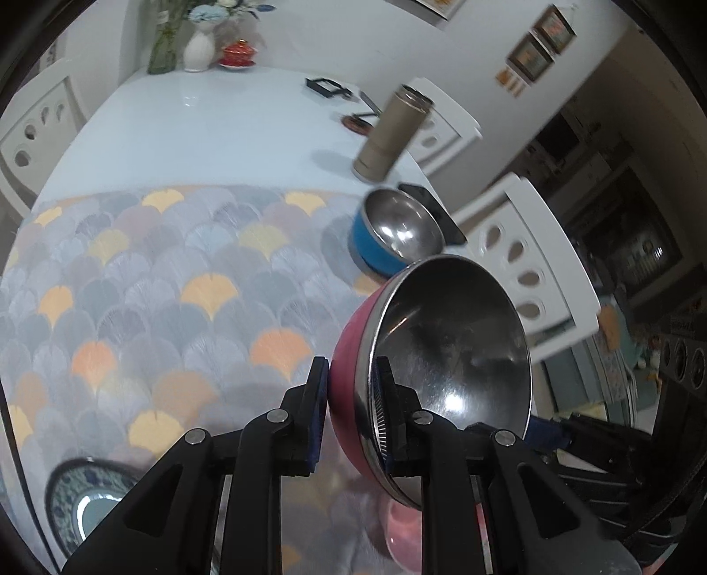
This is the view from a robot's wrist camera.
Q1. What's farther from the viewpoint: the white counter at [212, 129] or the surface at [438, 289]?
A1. the white counter at [212, 129]

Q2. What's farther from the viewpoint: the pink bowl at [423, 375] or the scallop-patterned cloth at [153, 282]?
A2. the scallop-patterned cloth

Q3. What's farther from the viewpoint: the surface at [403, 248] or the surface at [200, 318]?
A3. the surface at [403, 248]

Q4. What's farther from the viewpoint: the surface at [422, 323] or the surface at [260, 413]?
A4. the surface at [260, 413]

